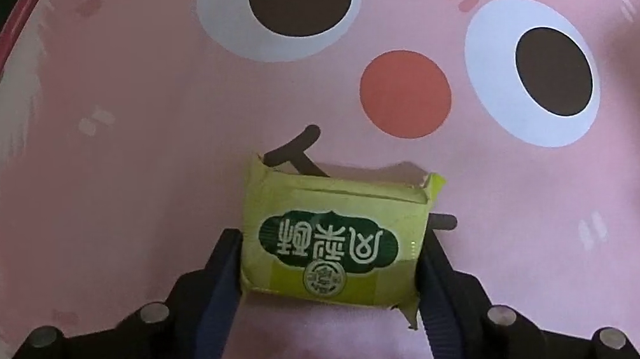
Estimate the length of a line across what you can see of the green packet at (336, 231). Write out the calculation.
Physical size ≈ 5.1 cm
Endpoints: (244, 213), (421, 249)
Size in the image = √((421 − 244)² + (249 − 213)²) = 181 px
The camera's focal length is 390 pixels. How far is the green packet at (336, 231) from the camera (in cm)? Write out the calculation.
Distance = focal length × physical size ÷ size in the image = 390 × 5.1 ÷ 181 = 11.0 cm
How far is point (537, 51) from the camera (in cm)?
14.5
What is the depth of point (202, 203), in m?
0.128
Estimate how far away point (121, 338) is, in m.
0.066
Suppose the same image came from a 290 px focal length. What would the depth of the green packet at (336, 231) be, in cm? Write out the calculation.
Distance = focal length × physical size ÷ size in the image = 290 × 5.1 ÷ 181 = 8.2 cm
